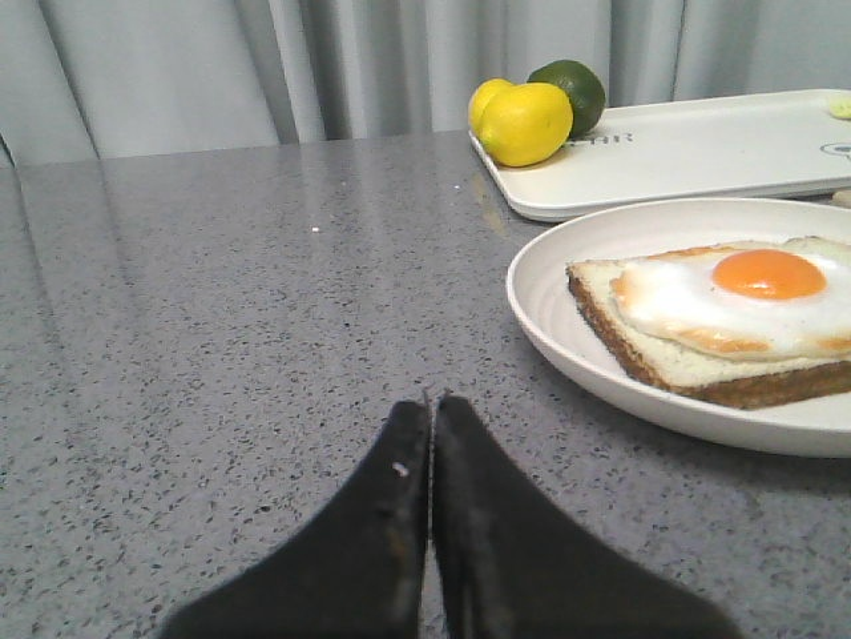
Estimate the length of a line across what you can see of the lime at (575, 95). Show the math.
Physical span ≈ 6.8 cm
Opposite edges: (551, 63), (596, 123)
Span in the image = sqrt((596 - 551)^2 + (123 - 63)^2) = 75 px
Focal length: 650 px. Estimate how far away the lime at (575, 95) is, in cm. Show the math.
Depth = focal length * physical span / span in the image = 650 * 6.8 / 75 = 58.9 cm
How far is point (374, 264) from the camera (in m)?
0.38
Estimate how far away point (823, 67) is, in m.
0.72
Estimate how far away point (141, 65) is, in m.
0.65
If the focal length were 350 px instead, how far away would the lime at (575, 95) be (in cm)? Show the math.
Depth = focal length * physical span / span in the image = 350 * 6.8 / 75 = 31.7 cm
